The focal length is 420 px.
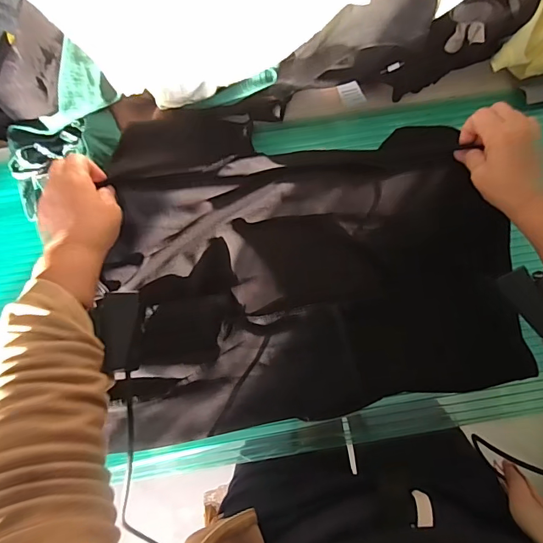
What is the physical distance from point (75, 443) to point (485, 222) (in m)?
0.454

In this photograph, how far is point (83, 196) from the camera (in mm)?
430

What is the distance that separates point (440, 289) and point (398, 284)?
0.162 feet

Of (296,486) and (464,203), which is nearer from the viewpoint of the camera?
(464,203)

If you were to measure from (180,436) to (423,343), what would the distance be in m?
0.292

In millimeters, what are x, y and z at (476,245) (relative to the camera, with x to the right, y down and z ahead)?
(237, -29, 471)

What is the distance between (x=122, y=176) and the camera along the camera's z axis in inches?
19.81

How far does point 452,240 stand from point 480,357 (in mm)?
139

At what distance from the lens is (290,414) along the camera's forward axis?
46.7 cm

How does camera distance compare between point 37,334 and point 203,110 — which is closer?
point 37,334

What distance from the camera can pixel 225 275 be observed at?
51.1cm

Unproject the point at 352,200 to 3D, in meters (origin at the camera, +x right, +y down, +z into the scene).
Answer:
(0.099, -0.084, 0.504)

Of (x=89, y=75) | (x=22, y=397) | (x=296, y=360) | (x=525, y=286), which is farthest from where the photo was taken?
(x=89, y=75)

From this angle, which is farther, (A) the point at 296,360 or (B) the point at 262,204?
(B) the point at 262,204

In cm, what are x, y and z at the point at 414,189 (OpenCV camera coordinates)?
(16.7, -9.4, 48.2)

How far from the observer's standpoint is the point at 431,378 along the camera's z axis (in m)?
0.459

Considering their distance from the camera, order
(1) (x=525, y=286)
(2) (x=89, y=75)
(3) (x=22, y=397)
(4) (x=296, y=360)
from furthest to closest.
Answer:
(2) (x=89, y=75)
(4) (x=296, y=360)
(1) (x=525, y=286)
(3) (x=22, y=397)

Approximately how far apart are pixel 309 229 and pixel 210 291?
14.1 cm

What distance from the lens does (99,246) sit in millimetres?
423

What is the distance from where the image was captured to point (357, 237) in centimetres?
49.3

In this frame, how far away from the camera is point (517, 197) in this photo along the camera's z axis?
15.23 inches

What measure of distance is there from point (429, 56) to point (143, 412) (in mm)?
532

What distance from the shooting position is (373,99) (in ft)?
1.878
